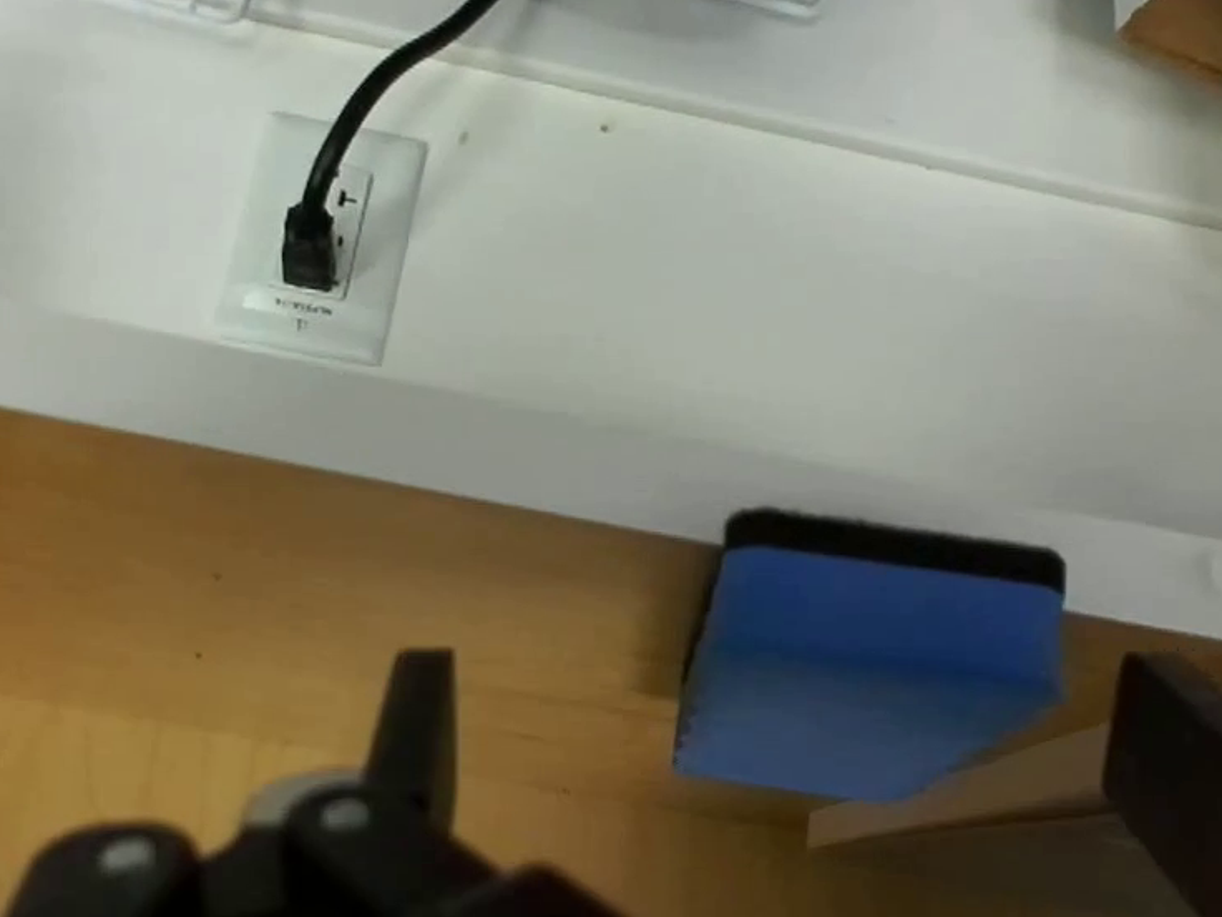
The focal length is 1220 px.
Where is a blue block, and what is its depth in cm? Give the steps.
Position in the image: (877, 660)
Opposite edges: (698, 642), (1059, 688)
Apparent span = √((1059 − 698)² + (688 − 642)²) = 364 px
True span ≈ 5.4 cm
Distance = focal length × true span ÷ apparent span = 1220 × 5.4 ÷ 364 = 18.1 cm
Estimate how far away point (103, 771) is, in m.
0.448
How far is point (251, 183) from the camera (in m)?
0.564
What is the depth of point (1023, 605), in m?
0.181
